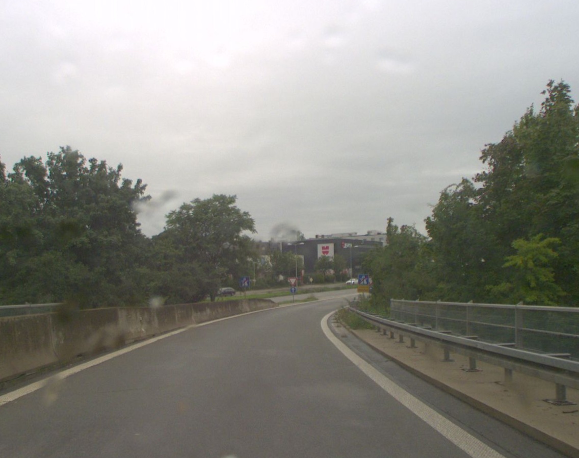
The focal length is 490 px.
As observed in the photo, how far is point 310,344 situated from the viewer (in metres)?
14.4

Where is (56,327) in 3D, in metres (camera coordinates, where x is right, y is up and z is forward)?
(-4.85, -2.00, 9.62)

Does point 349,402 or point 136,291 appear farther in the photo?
point 136,291

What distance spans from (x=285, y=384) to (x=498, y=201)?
11.5m

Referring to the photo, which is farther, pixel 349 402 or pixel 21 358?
pixel 21 358

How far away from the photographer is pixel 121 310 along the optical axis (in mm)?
13844

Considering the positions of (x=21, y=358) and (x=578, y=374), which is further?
(x=21, y=358)

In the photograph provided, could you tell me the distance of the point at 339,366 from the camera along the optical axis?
1012 centimetres

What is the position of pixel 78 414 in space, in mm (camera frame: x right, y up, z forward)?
(-2682, -2304, 5767)

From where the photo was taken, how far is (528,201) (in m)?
17.8

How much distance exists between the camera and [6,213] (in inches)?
643

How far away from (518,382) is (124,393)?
5.94 metres

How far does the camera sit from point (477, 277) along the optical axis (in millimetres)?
15735

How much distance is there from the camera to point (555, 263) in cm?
1471

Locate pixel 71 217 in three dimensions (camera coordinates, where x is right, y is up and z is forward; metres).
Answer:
(-8.05, 0.42, 17.56)

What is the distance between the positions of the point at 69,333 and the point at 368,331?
10.8 m

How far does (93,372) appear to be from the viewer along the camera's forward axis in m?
8.75

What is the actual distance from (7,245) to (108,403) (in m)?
12.0

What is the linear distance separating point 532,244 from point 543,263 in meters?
1.12

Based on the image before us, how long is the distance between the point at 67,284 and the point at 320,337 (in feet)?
28.5

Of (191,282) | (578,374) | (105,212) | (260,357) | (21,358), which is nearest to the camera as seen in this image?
(578,374)

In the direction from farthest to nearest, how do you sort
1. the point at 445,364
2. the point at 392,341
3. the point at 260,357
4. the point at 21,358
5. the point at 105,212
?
the point at 105,212 > the point at 392,341 > the point at 260,357 > the point at 445,364 > the point at 21,358

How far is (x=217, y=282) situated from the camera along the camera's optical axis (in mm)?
33855
